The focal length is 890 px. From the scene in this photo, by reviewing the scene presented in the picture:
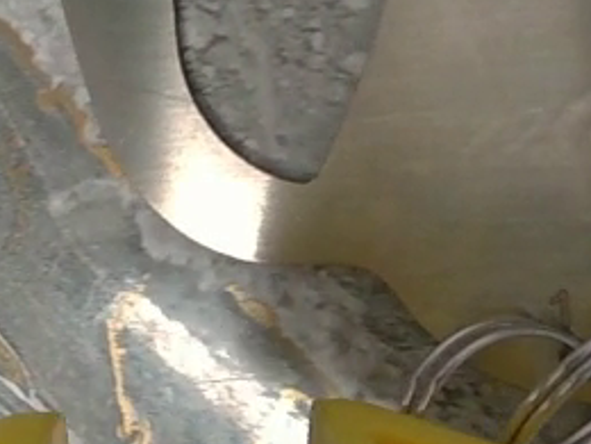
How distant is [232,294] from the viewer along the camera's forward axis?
112 millimetres

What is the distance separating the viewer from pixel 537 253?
0.10m

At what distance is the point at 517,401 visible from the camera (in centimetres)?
10.3

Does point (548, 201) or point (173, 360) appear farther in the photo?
point (173, 360)

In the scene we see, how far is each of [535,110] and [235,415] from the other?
0.05 metres

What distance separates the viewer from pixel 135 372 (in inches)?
4.73

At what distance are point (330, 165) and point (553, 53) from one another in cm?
2.7

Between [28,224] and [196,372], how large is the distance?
0.03 metres

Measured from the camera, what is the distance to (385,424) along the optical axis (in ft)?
0.29

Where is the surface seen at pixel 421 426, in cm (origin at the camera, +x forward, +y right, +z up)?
(8.8, 1.1, -1.9)

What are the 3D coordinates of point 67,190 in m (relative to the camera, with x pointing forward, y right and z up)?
(0.118, -0.031, 0.004)

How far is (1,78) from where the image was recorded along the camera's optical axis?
11.7 cm

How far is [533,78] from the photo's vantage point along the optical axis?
0.09m

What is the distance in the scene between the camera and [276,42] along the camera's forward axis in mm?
103

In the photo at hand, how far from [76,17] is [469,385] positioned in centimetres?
6.5

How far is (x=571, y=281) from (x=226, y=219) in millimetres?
39

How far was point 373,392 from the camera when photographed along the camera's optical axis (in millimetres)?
109

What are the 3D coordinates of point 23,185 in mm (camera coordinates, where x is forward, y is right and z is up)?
(120, -38, 5)

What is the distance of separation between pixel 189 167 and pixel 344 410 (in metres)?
0.04
